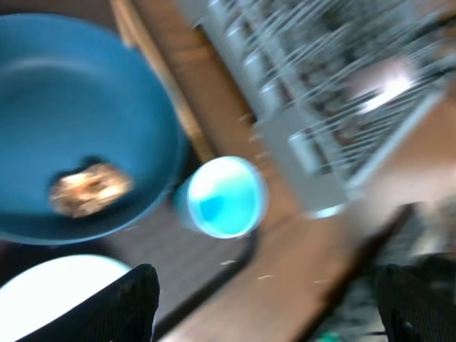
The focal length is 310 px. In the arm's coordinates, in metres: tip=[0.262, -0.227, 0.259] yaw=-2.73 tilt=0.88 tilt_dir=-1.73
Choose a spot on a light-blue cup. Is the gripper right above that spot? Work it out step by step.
Light-blue cup: at (221, 195)
Spot straight below the gripper: (122, 256)
Gap right in the picture ~ 0.091 m
Gap up in the picture ~ 0.067 m
Picture right, in the arm's axes = (cos(yaw), sin(yaw)) = (cos(-2.73), sin(-2.73)) = (-0.916, -0.400)
Picture up, in the arm's axes = (-sin(yaw), cos(yaw)) = (0.400, -0.916)
Move = gap right * picture right + gap up * picture up = 0.091 * (-0.916, -0.400) + 0.067 * (0.400, -0.916) = (-0.057, -0.098) m
Goal = tip + move = (0.262, -0.227) + (-0.057, -0.098) = (0.205, -0.325) m
Length of the move = sqrt((-0.057)**2 + (-0.098)**2) = 0.113 m
Lined up (within 0.02 m)? 0.113 >= 0.02, so no
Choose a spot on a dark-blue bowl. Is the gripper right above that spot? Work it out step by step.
Dark-blue bowl: at (67, 104)
Spot straight below the gripper: (122, 256)
Gap right in the picture ~ -0.070 m
Gap up in the picture ~ 0.148 m
Picture right, in the arm's axes = (cos(yaw), sin(yaw)) = (cos(-2.73), sin(-2.73)) = (-0.916, -0.400)
Picture up, in the arm's axes = (-sin(yaw), cos(yaw)) = (0.400, -0.916)
Move = gap right * picture right + gap up * picture up = -0.070 * (-0.916, -0.400) + 0.148 * (0.400, -0.916) = (0.123, -0.108) m
Goal = tip + move = (0.262, -0.227) + (0.123, -0.108) = (0.385, -0.335) m
Length of the move = sqrt(0.123**2 + (-0.108)**2) = 0.164 m
Lined up (within 0.02 m)? 0.164 >= 0.02, so no
